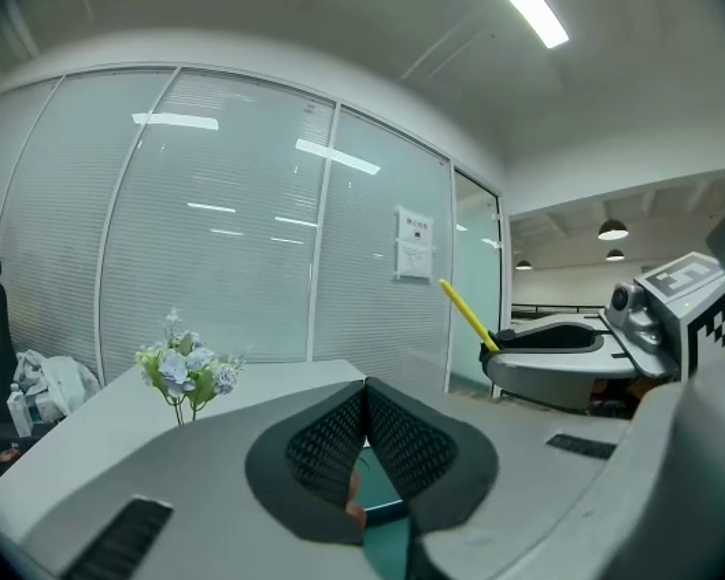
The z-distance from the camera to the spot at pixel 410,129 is 142.3 centimeters.
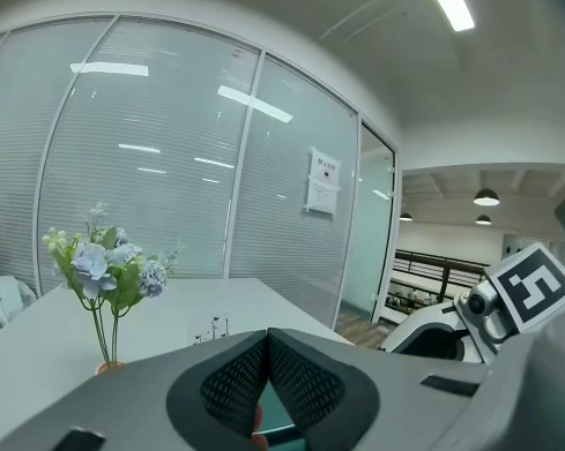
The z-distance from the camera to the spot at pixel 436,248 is 323.5 centimeters.
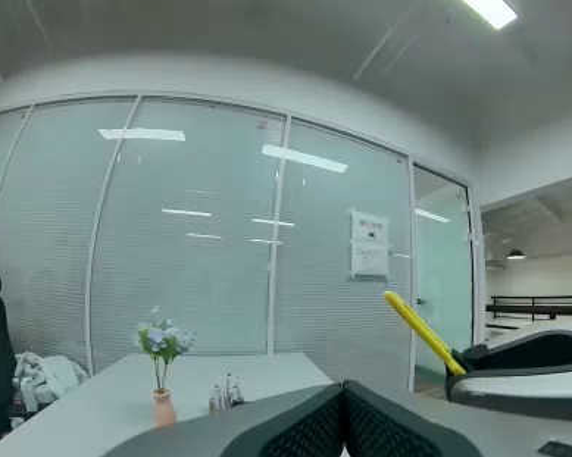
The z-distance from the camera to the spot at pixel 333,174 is 164.4 centimeters.
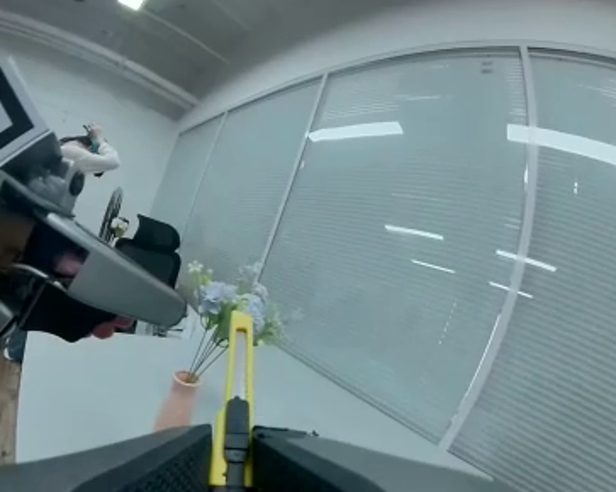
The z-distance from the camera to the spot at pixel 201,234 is 193.2 centimeters.
